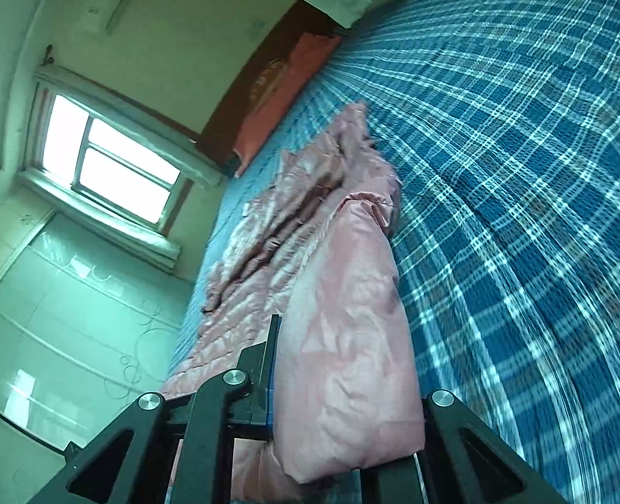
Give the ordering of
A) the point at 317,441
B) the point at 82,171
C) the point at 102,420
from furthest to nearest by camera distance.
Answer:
the point at 82,171
the point at 102,420
the point at 317,441

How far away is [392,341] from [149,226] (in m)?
3.102

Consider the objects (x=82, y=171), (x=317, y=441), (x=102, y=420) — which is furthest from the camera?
(x=82, y=171)

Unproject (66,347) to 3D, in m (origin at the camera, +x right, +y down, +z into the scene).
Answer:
(-1.980, 0.791, 1.526)

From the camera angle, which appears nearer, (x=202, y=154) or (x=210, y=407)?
(x=210, y=407)

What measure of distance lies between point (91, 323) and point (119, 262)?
78.7 centimetres

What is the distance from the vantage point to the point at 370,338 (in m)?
0.076

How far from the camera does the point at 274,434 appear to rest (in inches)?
2.67

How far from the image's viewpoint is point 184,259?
9.050ft

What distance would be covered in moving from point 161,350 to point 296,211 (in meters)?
2.401

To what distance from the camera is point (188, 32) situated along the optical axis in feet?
4.867

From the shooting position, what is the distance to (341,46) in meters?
1.127

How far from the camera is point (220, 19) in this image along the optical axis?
4.781ft

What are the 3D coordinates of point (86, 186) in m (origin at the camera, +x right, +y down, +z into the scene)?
(-2.430, -0.722, 2.256)

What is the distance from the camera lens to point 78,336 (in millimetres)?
1664

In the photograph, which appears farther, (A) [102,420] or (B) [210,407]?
(A) [102,420]

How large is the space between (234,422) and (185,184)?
2543 millimetres

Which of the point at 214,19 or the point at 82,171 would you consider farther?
the point at 82,171

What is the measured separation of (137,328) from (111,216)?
1172 millimetres

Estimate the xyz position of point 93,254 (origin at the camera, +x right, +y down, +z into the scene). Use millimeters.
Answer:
(-2213, 26, 2237)

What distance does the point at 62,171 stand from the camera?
6.701ft

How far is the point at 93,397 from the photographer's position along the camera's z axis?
1484 millimetres

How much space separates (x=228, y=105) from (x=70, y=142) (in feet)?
5.955
